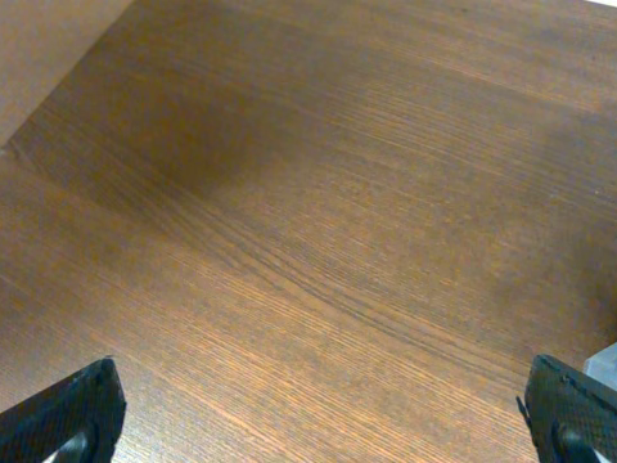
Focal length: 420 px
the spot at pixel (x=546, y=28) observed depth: 42.7 cm.
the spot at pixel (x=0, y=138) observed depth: 45.8 cm.
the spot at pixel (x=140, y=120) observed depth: 45.0 cm.
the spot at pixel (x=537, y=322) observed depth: 31.1 cm.
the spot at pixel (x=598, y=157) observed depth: 35.9 cm.
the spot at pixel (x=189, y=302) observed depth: 35.8 cm.
